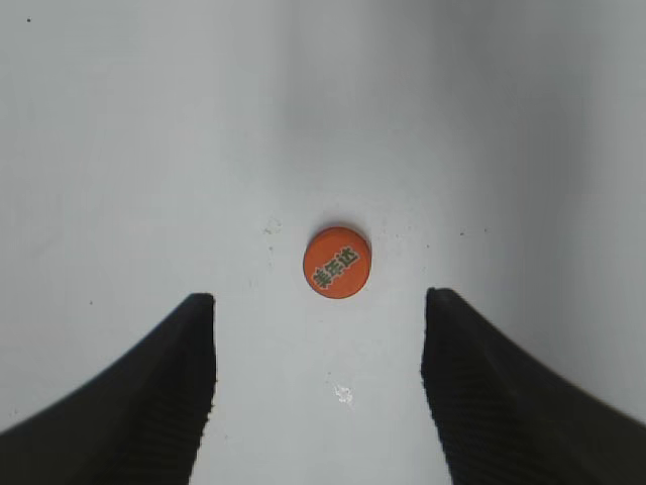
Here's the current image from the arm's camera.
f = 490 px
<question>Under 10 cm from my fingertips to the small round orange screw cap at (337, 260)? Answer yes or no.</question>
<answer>Yes</answer>
